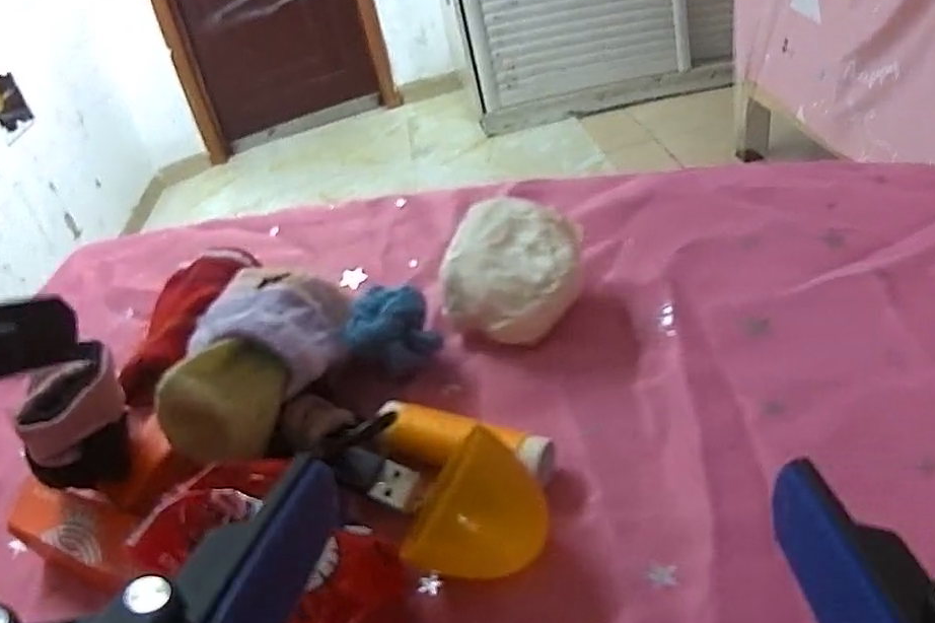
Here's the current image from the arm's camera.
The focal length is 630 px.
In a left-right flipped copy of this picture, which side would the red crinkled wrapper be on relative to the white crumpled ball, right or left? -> Right.
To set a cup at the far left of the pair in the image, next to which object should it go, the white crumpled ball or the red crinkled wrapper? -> The red crinkled wrapper.
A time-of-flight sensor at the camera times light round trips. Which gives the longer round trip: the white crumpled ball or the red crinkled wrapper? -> The white crumpled ball.
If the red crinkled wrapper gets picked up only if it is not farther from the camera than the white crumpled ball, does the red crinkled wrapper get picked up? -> Yes.
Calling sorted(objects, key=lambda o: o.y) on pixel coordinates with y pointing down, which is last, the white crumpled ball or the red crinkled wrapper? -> The red crinkled wrapper.
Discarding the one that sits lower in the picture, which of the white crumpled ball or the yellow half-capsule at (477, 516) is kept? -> The white crumpled ball.
